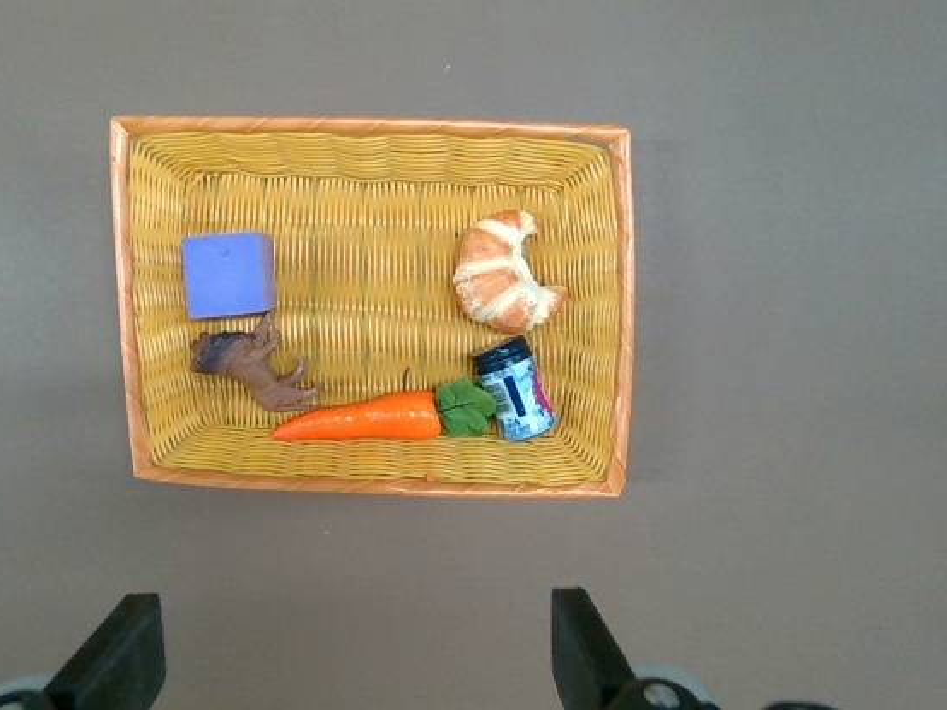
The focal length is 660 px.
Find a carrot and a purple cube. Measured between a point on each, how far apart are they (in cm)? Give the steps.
Carrot: pixel (361, 420), depth: about 54.9 cm
Purple cube: pixel (229, 272), depth: about 50.5 cm
Offset in the image plane: about 15.2 cm
Depth offset = 54.9 - 50.5 = 4.4 cm
Straight-line distance = sqrt(offset in the image plane^2 + depth offset^2) = sqrt(15.2^2 + 4.4^2) = 15.8 cm
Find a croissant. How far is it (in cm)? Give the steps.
Pixel: (505, 269)
Edges: (479, 221), (526, 332)
Apparent span = sqrt((526 - 479)^2 + (332 - 221)^2) = 121 px
True span: about 9.5 cm
Depth = focal length * true span / apparent span = 660 * 9.5 / 121 = 51.8 cm
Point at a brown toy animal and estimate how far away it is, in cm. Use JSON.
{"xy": [252, 365], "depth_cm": 54.5}
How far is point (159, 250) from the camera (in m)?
0.530
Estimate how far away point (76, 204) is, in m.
0.567
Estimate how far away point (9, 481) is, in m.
0.592
